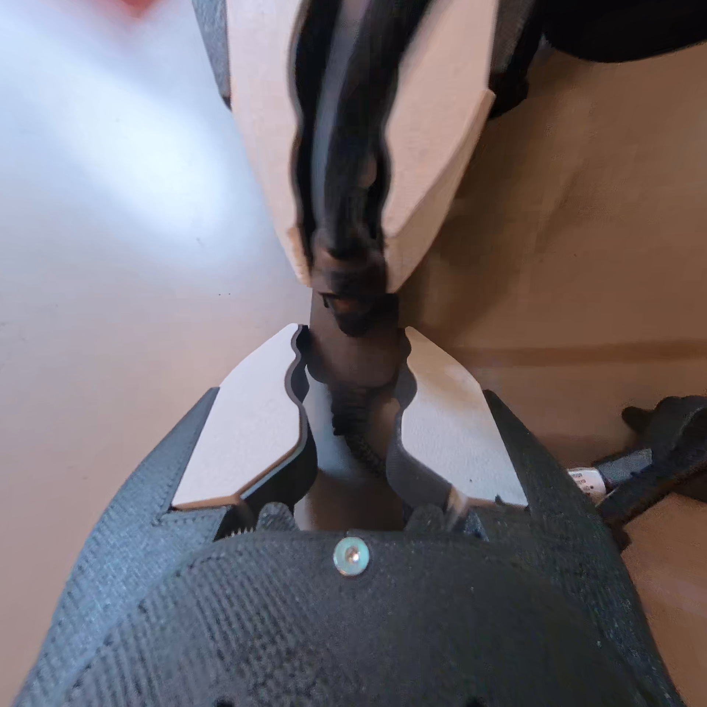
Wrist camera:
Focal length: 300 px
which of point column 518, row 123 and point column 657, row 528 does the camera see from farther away point column 518, row 123
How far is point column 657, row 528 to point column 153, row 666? approximately 0.186 m
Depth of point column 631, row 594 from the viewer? approximately 0.049 m
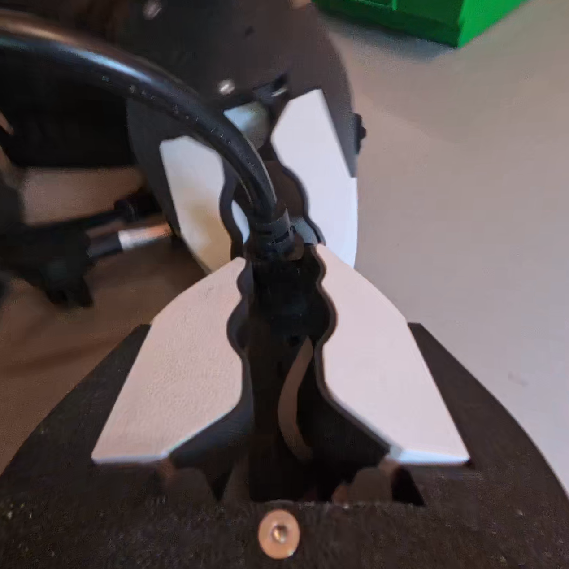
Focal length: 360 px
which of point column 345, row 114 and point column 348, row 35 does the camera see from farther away point column 348, row 35
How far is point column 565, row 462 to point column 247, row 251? approximately 0.143 m
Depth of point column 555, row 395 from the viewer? approximately 0.150 m
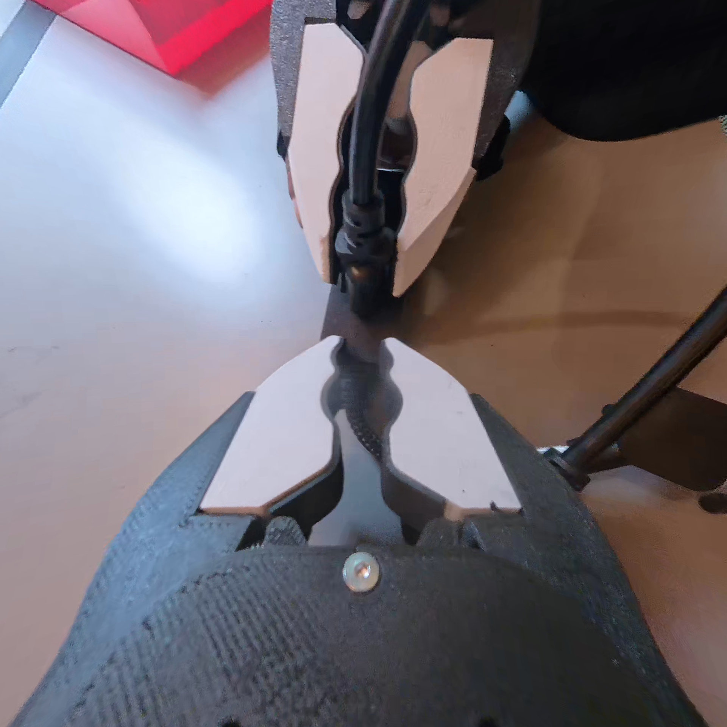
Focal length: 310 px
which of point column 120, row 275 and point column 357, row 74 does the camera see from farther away point column 120, row 275
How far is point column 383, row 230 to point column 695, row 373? approximately 0.180 m
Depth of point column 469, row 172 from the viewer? approximately 0.116 m
